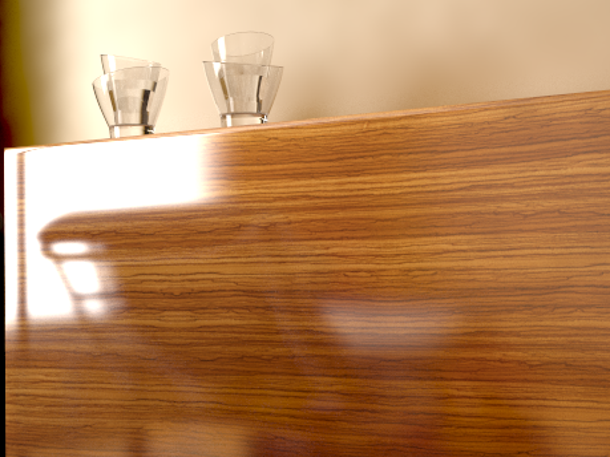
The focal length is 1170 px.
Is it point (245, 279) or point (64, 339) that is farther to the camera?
point (64, 339)

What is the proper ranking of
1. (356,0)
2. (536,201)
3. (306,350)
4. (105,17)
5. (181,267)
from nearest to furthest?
(536,201), (306,350), (181,267), (356,0), (105,17)

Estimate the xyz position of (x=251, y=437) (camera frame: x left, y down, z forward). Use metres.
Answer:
(0.09, 0.35, 2.01)

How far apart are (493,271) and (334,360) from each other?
31 centimetres

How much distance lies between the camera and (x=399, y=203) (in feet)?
6.16

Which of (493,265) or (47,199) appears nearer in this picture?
(493,265)

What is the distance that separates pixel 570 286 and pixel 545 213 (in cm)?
11

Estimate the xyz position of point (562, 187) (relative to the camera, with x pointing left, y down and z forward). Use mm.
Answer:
(-382, -61, 1746)

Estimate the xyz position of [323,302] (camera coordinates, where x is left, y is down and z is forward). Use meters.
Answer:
(-0.03, 0.12, 1.94)

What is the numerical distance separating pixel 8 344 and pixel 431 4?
1068 millimetres

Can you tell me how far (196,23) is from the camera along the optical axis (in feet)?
8.58

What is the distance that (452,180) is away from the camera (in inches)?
72.1

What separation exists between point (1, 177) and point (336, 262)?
1271 millimetres

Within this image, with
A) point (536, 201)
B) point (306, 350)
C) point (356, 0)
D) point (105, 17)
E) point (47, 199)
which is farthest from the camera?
point (105, 17)

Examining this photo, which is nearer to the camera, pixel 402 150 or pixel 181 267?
pixel 402 150

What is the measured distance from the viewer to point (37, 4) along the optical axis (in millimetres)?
2851

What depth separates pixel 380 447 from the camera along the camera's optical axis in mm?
1887

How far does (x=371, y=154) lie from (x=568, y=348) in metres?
0.44

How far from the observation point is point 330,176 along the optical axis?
194cm

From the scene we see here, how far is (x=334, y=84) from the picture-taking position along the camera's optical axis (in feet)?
8.00

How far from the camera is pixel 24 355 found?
226 cm

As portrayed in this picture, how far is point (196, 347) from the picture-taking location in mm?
2065

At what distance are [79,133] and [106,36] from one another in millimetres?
240
